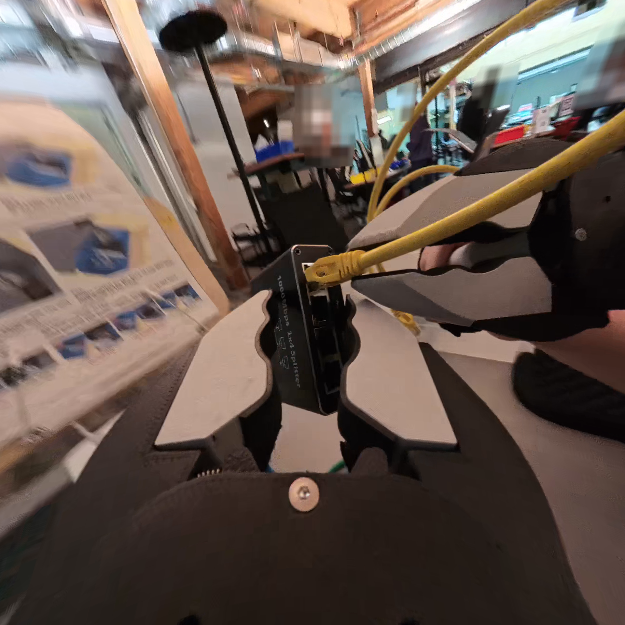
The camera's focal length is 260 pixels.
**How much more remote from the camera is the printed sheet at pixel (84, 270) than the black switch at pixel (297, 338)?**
About 189 mm.

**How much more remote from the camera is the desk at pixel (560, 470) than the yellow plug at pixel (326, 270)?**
About 127 mm.

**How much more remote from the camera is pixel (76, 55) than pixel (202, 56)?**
About 1177 mm.

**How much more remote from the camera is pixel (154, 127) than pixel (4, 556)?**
About 3643 mm.

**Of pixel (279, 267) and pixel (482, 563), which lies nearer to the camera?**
Pixel (482, 563).

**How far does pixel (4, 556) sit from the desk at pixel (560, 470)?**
About 601 mm.

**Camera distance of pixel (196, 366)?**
About 84 mm.

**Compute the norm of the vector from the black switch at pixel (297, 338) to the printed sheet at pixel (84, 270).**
About 336 mm.

